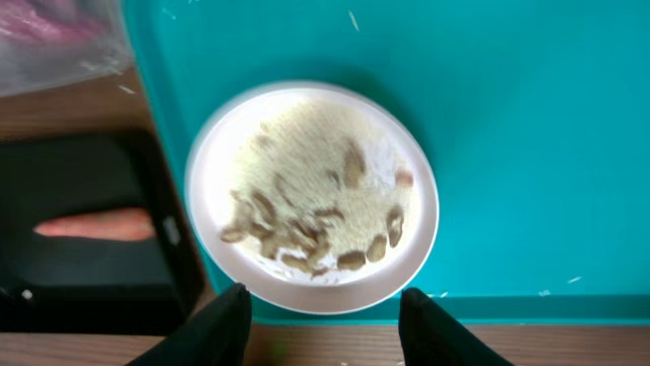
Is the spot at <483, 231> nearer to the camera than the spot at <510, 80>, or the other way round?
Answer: the spot at <510, 80>
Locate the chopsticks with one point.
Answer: not in view
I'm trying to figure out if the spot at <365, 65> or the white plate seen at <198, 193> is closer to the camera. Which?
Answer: the spot at <365, 65>
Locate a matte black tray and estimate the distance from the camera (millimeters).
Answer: <91, 174>, 288 mm
